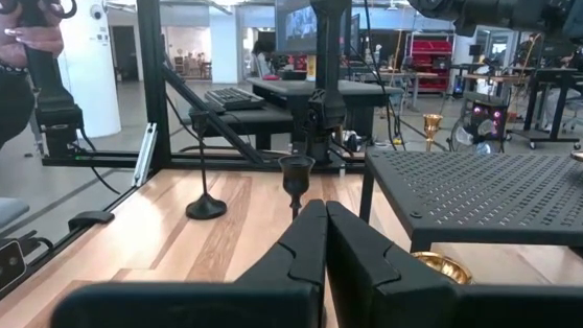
Operator: How far away does the surface at (523, 66) sit from the point where this was shot, in millimetres? Roughly is fine. Reply in plain English.
Robot: It's about 3536 millimeters away.
Operator: How far away does the surface at (339, 98) sit from the point where this was shot, in millimetres? Roughly is fine. Reply in plain English.
Robot: It's about 713 millimeters away.
Operator: How far away does the surface at (13, 325) sit from the point where this was shot, in millimetres? Roughly is fine. Reply in plain English.
Robot: It's about 327 millimeters away.
